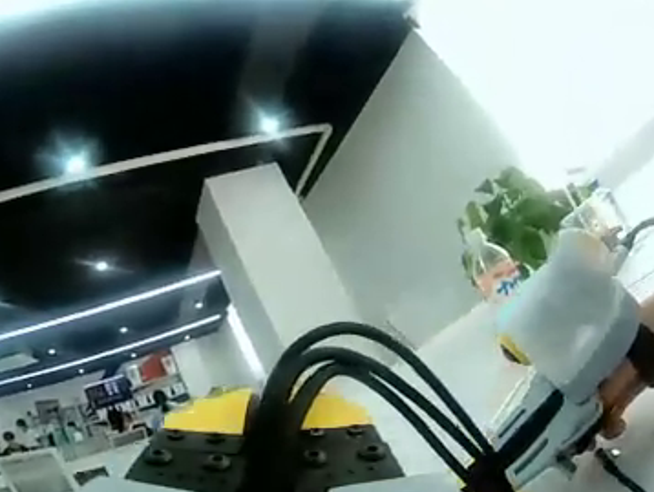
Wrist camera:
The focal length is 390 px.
Q: What is the true 3D distance from the spot at pixel x=53, y=59 to the spot at pixel x=207, y=2, in m?
A: 1.01 metres
Q: Could you check if the spot at pixel x=167, y=209 is closer to the camera than 8 metres?
A: yes
Q: Can you tell me whether the spot at pixel x=53, y=59 or the spot at pixel x=97, y=88 is closer to the camera?
A: the spot at pixel x=53, y=59
Q: what's the gap in depth from the spot at pixel x=207, y=2 to the spot at pixel x=236, y=123
(Unit: m)
A: 1.08 metres
Q: How far off is the spot at pixel x=243, y=152 from whoever took this picture, in m?
A: 3.34 metres
